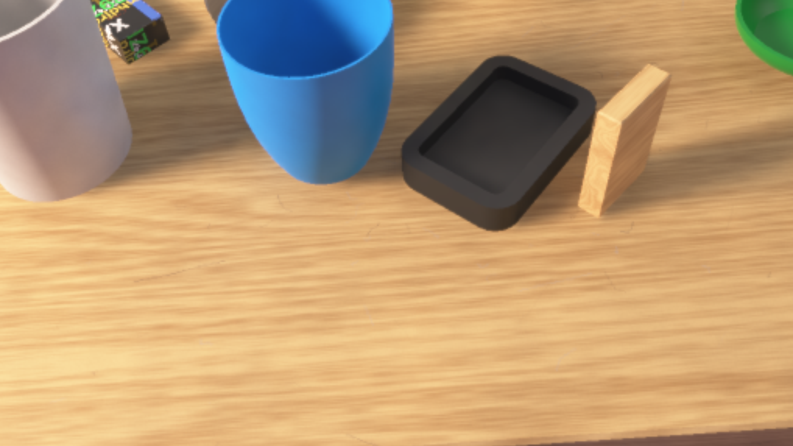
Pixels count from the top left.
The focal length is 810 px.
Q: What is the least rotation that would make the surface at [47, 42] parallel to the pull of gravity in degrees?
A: 3°
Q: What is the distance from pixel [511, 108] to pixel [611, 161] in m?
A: 0.082 m
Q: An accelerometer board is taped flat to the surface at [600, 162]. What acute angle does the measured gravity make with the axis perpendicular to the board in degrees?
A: 90°
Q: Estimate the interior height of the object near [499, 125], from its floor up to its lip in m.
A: 0.010 m
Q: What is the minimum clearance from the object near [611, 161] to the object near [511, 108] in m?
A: 0.018 m
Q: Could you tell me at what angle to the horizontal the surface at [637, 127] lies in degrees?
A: 90°
